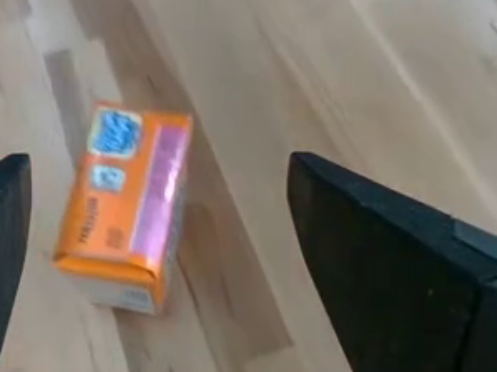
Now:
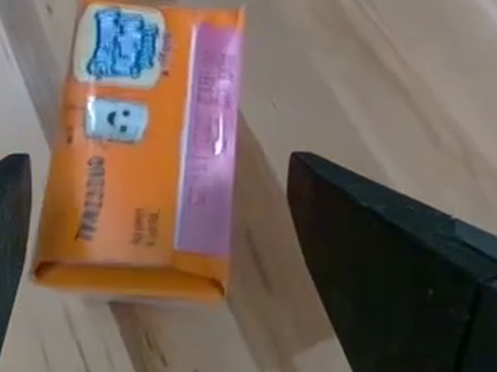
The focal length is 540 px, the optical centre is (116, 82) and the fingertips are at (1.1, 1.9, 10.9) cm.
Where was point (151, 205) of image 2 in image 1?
[119, 226]
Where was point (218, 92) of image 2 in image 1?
[168, 166]
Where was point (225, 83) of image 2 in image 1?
[173, 161]
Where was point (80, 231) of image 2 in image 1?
[81, 238]
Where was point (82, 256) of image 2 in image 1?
[80, 251]
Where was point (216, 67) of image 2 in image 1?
[169, 151]
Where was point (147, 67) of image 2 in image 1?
[128, 147]
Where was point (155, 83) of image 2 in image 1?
[131, 158]
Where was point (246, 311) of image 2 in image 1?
[213, 326]
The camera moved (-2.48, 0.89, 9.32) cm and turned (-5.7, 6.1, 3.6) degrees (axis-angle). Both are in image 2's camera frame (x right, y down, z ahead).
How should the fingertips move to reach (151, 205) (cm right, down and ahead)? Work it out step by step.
In image 1: (119, 226)
Lens distortion: small
With the camera's turn undone = (119, 226) rotated by (5.7, -6.1, -3.6) degrees = (69, 172)
Disparity in x = 69 − 151 = -82 px
Pixels from centre = 69 − 116 = -47 px
Depth = (focal length × move right − pixels from centre × move ahead) / disparity = (540 × (-2.48) − (-47) × 9.32) / (-82) = (-1339.2 − (-438.04)) / (-82) = -901.16 / (-82) = 11.0 cm
Right of the camera = (x − centre x) × depth / focal length = (151 − 116) × 11.0 / 540 = 0.7 cm
Down from the camera = (y − centre y) × depth / focal length = (205 − 82) × 11.0 / 540 = 2.5 cm
From the fingertips = (right, down, depth) − fingertips = (0.7, 2.5, 11.0) − (1.1, 1.9, 10.9) = (-0.4, 0.6, 0.1) cm
Between the fingers? yes
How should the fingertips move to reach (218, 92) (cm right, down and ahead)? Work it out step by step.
In image 1: (168, 166)
Lens distortion: small
With the camera's turn undone = (168, 166) rotated by (5.7, -6.1, -3.6) degrees = (114, 110)
Disparity in x = 114 − 218 = -104 px
Pixels from centre = 114 − 116 = -2 px
Depth = (focal length × move right − pixels from centre × move ahead) / disparity = (540 × (-2.48) − (-2) × 9.32) / (-104) = (-1339.2 − (-18.64)) / (-104) = -1320.56 / (-104) = 12.7 cm
Right of the camera = (x − centre x) × depth / focal length = (218 − 116) × 12.7 / 540 = 2.4 cm
Down from the camera = (y − centre y) × depth / focal length = (92 − 82) × 12.7 / 540 = 0.2 cm
From the fingertips = (right, down, depth) − fingertips = (2.4, 0.2, 12.7) − (1.1, 1.9, 10.9) = (1.3, -1.7, 1.8) cm
Between the fingers? no
